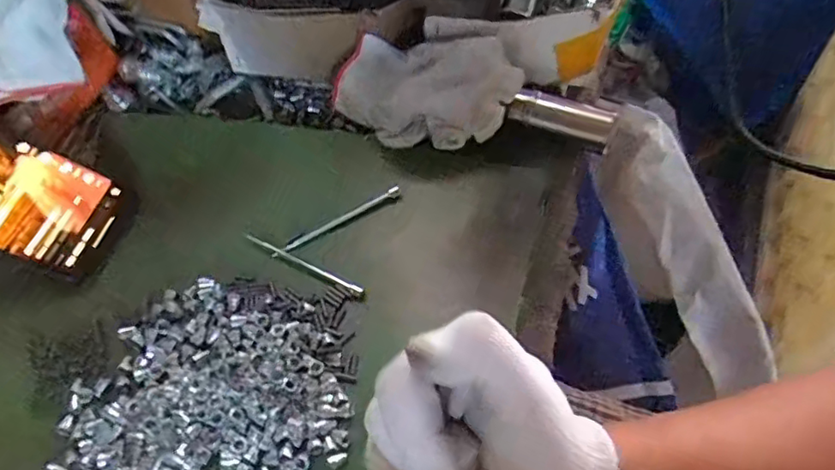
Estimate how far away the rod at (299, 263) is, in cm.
35.3
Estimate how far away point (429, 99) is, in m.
0.358
